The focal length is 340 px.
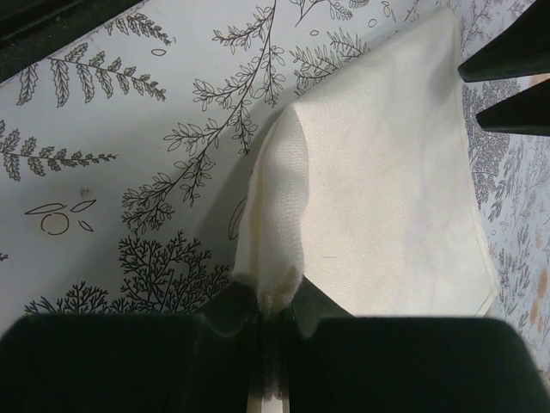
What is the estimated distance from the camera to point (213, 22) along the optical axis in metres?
0.13

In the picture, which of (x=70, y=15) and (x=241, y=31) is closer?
(x=70, y=15)

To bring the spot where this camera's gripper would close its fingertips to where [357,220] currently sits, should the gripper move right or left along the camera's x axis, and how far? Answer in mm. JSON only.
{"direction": "right", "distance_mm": 46}

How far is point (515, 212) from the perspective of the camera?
344 millimetres

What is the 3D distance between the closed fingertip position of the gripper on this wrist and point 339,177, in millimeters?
53

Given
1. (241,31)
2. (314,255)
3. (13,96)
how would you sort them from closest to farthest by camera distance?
1. (13,96)
2. (241,31)
3. (314,255)

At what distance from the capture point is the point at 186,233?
0.13 m

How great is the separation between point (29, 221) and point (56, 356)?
88 millimetres

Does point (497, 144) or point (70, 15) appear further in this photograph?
point (497, 144)

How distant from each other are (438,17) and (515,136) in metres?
0.18

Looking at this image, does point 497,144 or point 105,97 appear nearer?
point 105,97

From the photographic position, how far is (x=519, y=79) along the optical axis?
1.062 ft

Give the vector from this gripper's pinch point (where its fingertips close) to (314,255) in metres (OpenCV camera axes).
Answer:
(0.021, 0.003, 0.018)

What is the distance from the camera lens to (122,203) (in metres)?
0.12

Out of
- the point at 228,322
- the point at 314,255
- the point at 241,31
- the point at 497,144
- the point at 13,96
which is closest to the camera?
the point at 228,322

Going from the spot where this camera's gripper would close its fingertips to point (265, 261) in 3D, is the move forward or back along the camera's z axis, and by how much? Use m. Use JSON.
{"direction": "back", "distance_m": 0.042}

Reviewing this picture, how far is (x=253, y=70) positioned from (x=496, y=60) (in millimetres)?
127

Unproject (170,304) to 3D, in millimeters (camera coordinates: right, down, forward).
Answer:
(-40, 36, 130)

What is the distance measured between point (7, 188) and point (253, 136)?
8.8 cm

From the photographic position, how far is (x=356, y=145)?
174 millimetres

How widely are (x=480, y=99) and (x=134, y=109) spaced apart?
277 mm

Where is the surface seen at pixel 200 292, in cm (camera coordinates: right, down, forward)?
(-3.0, 3.3, 13.7)

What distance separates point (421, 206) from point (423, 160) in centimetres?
3.0

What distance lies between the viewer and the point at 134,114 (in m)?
0.12

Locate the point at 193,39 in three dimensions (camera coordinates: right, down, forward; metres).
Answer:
(-0.031, -0.065, 0.127)

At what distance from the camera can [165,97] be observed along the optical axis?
12.2 cm

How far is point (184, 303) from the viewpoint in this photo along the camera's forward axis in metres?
0.13
